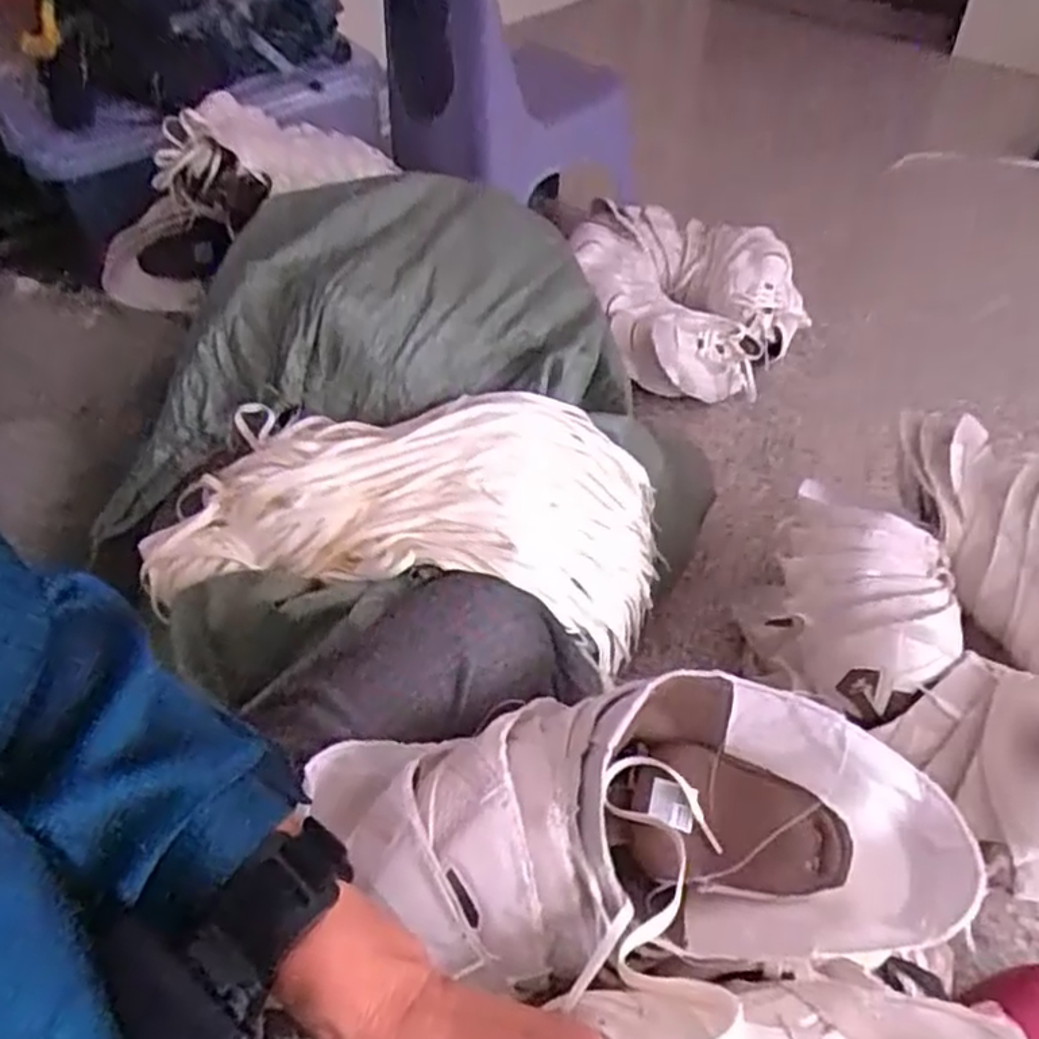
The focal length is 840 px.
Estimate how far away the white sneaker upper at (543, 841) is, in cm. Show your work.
Endpoints: (345, 845), (958, 807)
True span ≈ 33.3 cm
Span in the image = √((958 - 345)² + (845 - 807)²) = 614 px
Depth = focal length · true span / span in the image = 840 · 33.3 / 614 = 45.6 cm
